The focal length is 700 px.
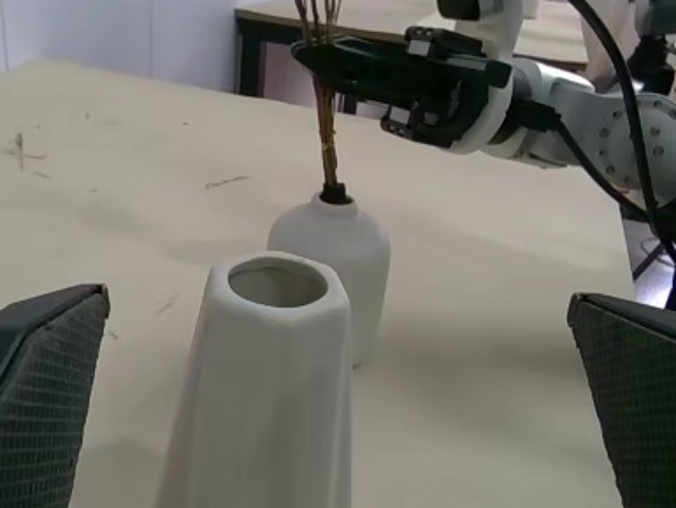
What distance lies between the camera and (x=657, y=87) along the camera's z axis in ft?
1.36

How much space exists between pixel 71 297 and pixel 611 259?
57.5 centimetres

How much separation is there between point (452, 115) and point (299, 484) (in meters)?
0.22

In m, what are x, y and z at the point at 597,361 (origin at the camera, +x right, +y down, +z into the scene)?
(0.036, 0.015, 0.098)

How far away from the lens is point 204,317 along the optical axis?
198 millimetres

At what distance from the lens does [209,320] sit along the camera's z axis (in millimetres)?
196

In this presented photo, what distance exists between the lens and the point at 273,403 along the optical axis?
19.7 centimetres

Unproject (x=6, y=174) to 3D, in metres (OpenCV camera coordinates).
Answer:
(-0.291, -0.070, 0.590)

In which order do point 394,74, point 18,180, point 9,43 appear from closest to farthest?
point 394,74 < point 18,180 < point 9,43

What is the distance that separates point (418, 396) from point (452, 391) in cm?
2.0

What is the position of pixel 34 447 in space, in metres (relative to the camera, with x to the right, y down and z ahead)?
(-0.033, 0.021, 0.072)

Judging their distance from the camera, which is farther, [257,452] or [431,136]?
[431,136]

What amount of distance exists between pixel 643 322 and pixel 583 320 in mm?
14

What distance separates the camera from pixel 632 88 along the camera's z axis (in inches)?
14.90

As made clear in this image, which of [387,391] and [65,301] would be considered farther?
[387,391]

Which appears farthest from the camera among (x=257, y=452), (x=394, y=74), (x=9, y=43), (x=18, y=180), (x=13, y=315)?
(x=9, y=43)

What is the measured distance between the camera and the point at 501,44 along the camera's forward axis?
14.97 inches

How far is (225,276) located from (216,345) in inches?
0.80

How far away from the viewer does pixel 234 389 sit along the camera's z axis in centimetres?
19.6

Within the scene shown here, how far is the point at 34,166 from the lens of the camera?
614 millimetres

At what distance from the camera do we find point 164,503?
21.9cm

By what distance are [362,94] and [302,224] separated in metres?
0.07

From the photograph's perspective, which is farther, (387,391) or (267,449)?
(387,391)
